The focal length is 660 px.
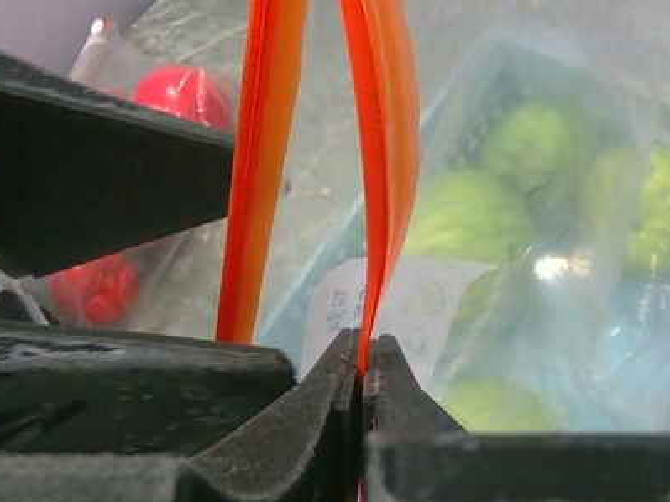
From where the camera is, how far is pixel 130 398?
106 millimetres

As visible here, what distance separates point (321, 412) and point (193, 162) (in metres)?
0.078

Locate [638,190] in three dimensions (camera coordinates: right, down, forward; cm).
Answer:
(17.3, -3.5, 36.3)

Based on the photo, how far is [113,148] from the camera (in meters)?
0.149

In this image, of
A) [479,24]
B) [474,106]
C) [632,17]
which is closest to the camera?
[474,106]

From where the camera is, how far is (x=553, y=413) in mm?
358

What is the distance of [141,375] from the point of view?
0.105 meters

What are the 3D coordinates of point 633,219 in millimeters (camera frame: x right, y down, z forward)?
(169, -18, 361)

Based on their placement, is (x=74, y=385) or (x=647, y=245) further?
(x=647, y=245)

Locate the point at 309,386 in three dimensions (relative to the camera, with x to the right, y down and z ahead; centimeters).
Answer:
(-0.4, 2.2, 10.6)

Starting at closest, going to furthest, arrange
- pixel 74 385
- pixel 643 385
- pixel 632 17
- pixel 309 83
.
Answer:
pixel 74 385 < pixel 643 385 < pixel 632 17 < pixel 309 83

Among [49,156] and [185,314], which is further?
[185,314]

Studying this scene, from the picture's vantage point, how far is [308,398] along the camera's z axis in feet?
0.330

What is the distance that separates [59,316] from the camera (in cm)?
52.9

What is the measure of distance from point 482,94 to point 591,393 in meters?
0.201

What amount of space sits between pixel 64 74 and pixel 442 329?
520 mm

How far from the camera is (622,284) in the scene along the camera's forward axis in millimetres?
365

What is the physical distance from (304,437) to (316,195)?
1.427 feet

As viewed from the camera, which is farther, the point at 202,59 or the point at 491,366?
the point at 202,59

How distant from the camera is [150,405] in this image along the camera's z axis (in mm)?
107

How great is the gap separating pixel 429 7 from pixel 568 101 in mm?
193

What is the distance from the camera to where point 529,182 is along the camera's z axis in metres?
0.388

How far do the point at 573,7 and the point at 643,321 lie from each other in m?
0.260
